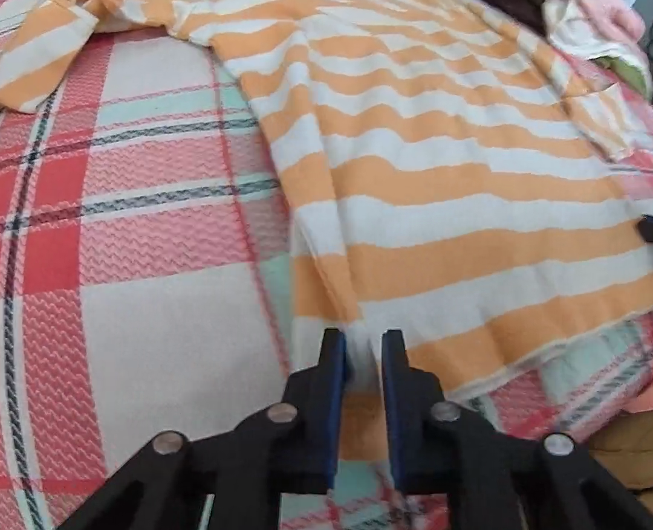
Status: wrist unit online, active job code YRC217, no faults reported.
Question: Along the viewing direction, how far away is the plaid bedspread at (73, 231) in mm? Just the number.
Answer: 149

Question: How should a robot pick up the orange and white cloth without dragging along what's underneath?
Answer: Pinch a raised fold gently, then lift

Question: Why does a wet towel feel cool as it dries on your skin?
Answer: Evaporating water carries heat away from your skin.

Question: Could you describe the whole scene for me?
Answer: A striped piece of fabric is spread over a plaid cloth with red, white, green and dark lines. A black two-fingered gripper reaches in from the bottom, close to the striped fabric's edge. More bunched-up fabric is visible in the top right corner.

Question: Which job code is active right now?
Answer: The active job code is YRC217.

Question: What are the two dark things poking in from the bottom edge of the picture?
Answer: Gripper fingers

